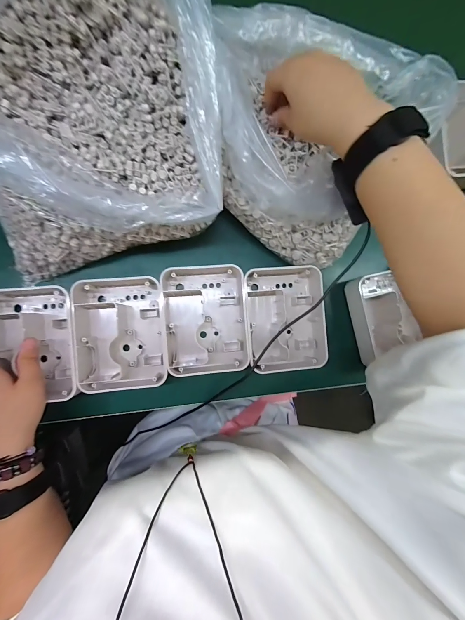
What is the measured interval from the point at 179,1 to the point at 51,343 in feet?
1.14

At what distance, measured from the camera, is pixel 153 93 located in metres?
0.26

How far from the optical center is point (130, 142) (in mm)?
267

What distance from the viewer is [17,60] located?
0.24 metres

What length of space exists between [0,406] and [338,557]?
1.006 ft

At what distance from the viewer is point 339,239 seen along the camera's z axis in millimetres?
326

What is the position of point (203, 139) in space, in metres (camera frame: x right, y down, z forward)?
(-0.025, -0.152, 0.240)

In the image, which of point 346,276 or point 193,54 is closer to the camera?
point 193,54

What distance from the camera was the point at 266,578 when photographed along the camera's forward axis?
152 millimetres

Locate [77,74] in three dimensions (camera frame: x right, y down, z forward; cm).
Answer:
(-14.8, -22.5, 26.3)

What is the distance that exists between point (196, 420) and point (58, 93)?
17.27 inches

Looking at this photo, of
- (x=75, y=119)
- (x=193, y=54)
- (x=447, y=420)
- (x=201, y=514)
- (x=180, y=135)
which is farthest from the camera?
(x=180, y=135)

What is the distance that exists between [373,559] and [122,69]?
434 mm

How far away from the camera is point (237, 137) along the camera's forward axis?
260 mm

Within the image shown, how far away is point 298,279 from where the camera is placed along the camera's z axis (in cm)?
35.7

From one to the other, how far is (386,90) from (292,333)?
29.3 cm

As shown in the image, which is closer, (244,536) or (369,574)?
(369,574)

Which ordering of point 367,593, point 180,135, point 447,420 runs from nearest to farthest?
point 367,593
point 447,420
point 180,135

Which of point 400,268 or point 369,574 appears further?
point 400,268

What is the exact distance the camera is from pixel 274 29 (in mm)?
253

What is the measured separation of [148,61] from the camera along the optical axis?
10.63 inches

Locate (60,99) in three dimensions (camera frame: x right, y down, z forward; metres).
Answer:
(-0.167, -0.206, 0.267)

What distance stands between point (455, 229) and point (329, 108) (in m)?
0.14
